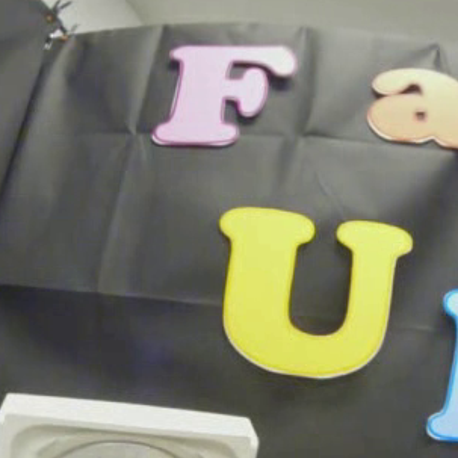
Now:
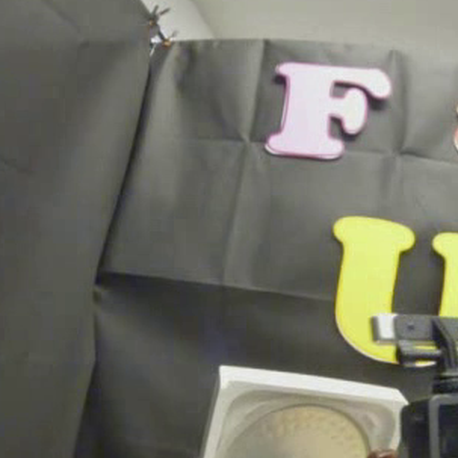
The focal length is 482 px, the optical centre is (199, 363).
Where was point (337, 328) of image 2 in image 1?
[226, 336]
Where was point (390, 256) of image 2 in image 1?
[286, 250]
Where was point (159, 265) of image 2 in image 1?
[33, 273]
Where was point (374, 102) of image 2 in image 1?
[276, 81]
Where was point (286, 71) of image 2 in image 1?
[180, 55]
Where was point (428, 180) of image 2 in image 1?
[335, 163]
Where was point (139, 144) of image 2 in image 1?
[24, 144]
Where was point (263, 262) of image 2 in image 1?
[142, 264]
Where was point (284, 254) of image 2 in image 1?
[167, 255]
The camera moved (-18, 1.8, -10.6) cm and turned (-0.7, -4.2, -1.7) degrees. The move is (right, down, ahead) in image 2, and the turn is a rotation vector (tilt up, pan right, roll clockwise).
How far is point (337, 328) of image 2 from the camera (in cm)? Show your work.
Match in image 1: (226, 336)
Lens distortion: too large to triangulate
Estimated depth ≈ 99.9 cm
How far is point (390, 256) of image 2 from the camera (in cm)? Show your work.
Match in image 1: (286, 250)
Lens distortion: too large to triangulate
Estimated depth ≈ 96.7 cm
